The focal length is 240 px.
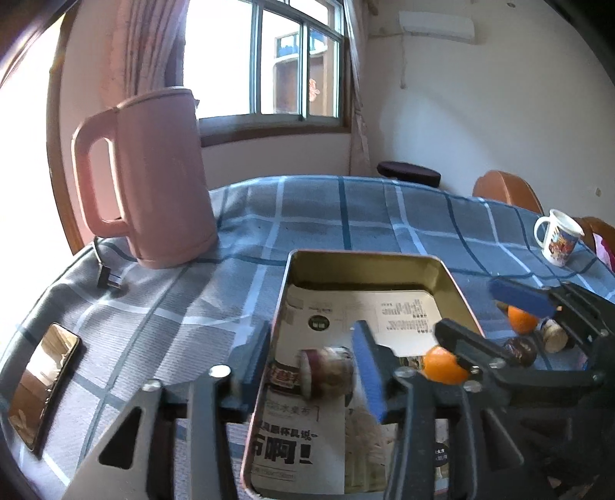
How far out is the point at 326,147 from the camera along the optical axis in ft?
6.171

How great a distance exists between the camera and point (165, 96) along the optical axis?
179 mm

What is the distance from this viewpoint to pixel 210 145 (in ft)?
3.231

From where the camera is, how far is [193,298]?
0.223 meters

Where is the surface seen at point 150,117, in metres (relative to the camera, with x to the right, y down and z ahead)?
(-0.179, -0.166, 0.183)

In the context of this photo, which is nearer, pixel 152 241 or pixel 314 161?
pixel 152 241

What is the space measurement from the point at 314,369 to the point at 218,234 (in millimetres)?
278

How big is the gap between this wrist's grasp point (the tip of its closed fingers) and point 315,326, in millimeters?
70

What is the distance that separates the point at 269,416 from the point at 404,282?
0.588 feet

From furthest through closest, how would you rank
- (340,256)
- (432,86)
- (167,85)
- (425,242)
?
(432,86)
(167,85)
(425,242)
(340,256)

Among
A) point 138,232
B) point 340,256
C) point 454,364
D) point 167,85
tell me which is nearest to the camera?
point 454,364

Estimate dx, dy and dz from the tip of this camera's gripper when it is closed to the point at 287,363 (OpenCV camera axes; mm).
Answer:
(-16, 37, 33)

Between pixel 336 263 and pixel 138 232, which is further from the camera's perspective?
pixel 138 232

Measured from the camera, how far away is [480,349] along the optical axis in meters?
0.086

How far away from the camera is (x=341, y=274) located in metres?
0.229

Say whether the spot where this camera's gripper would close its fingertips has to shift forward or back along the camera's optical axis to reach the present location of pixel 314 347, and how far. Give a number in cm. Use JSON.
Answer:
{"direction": "forward", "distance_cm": 5.0}

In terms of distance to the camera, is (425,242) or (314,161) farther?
(314,161)

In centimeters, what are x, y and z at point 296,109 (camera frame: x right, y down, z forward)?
(-10.1, -121.3, 155.4)

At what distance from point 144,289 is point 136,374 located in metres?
0.122

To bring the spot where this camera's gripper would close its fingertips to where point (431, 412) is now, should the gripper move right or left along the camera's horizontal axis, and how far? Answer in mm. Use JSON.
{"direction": "right", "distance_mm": 37}

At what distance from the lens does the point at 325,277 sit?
233 mm

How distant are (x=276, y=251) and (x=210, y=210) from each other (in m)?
0.123

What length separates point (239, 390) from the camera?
0.072 m

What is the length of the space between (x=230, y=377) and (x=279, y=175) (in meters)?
1.582

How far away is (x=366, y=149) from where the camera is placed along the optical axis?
220.2 centimetres

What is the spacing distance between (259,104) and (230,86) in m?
0.233

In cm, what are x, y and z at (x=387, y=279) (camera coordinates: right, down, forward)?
(7.9, 1.4, 23.0)
